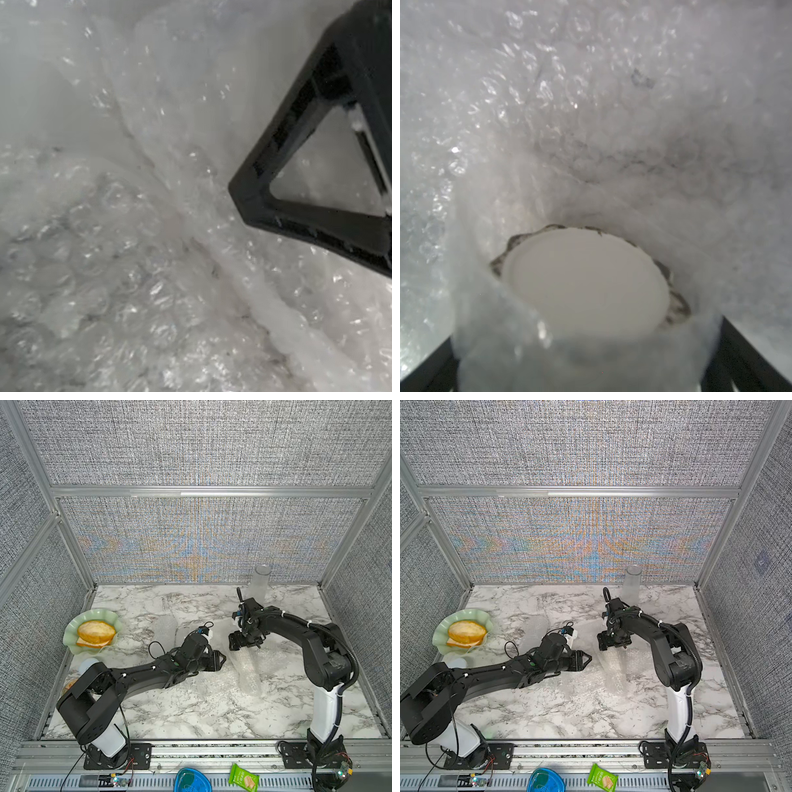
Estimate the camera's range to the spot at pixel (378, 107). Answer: Approximately 12.3 cm.
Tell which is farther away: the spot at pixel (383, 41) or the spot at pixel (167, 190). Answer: The spot at pixel (167, 190).
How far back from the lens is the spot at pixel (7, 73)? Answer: Approximately 18.5 cm.
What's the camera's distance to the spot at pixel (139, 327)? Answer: Approximately 17.6 cm.
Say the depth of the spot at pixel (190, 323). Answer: Approximately 18.2 cm.
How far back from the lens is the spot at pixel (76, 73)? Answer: Approximately 19.4 cm.
